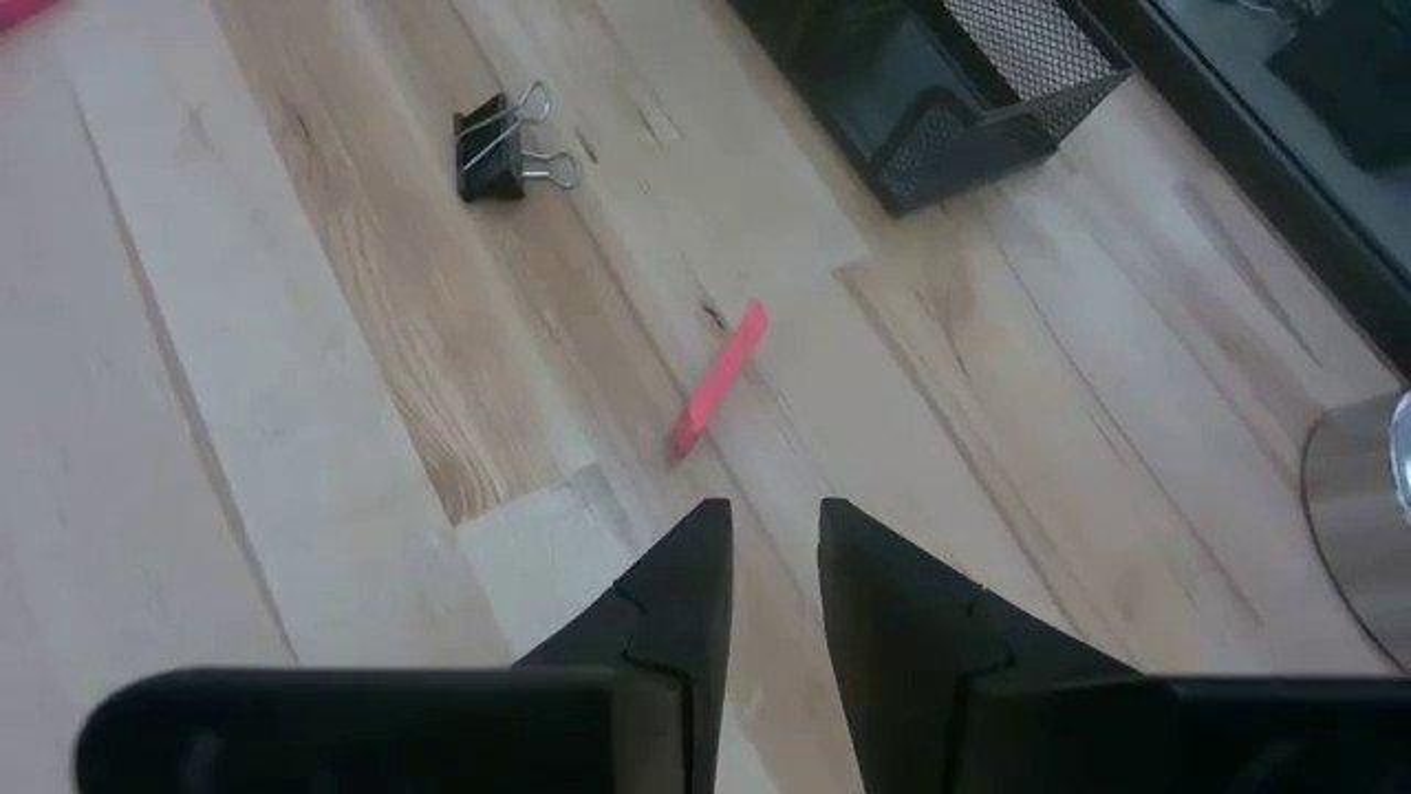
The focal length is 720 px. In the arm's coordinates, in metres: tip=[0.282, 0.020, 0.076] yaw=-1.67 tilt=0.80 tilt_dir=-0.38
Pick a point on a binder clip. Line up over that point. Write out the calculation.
Binder clip: pixel (497, 164)
Spot straight below the gripper: (650, 601)
Offset right in the picture ≈ -0.056 m
Offset up in the picture ≈ 0.132 m
Picture right, in the arm's axes = (cos(yaw), sin(yaw)) = (cos(-1.67), sin(-1.67)) = (-0.099, -0.995)
Picture up, in the arm's axes = (-sin(yaw), cos(yaw)) = (0.995, -0.099)
Move = offset right × picture right + offset up × picture up = -0.056 × (-0.099, -0.995) + 0.132 × (0.995, -0.099) = (0.137, 0.043) m
Target = tip + move = (0.282, 0.020) + (0.137, 0.043) = (0.419, 0.063) m
Distance to move = √(0.137² + 0.043²) = 0.144 m
Lined up already (within 0.02 m)? 0.144 ≥ 0.02, so no
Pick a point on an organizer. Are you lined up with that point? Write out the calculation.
Organizer: pixel (1002, 69)
Spot straight below the gripper: (650, 601)
Offset right in the picture ≈ 0.155 m
Offset up in the picture ≈ 0.243 m
Picture right, in the arm's axes = (cos(yaw), sin(yaw)) = (cos(-1.67), sin(-1.67)) = (-0.099, -0.995)
Picture up, in the arm's axes = (-sin(yaw), cos(yaw)) = (0.995, -0.099)
Move = offset right × picture right + offset up × picture up = 0.155 × (-0.099, -0.995) + 0.243 × (0.995, -0.099) = (0.226, -0.178) m
Target = tip + move = (0.282, 0.020) + (0.226, -0.178) = (0.508, -0.158) m
Distance to move = √(0.226² + (-0.178)²) = 0.288 m
Lined up (within 0.02 m)? 0.288 ≥ 0.02, so no
